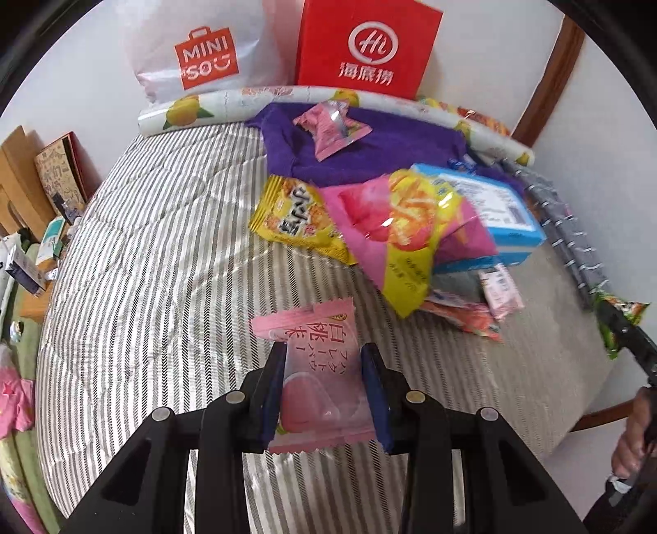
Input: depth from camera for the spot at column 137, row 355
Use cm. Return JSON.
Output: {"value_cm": 13.7}
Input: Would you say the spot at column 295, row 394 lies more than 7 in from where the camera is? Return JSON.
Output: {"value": false}
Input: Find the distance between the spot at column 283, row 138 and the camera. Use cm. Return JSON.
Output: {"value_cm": 23.4}
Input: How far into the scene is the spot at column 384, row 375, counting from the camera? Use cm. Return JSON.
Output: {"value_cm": 9.2}
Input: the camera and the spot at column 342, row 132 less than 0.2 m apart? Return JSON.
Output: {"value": false}
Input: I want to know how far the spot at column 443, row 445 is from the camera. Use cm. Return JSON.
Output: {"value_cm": 5.3}
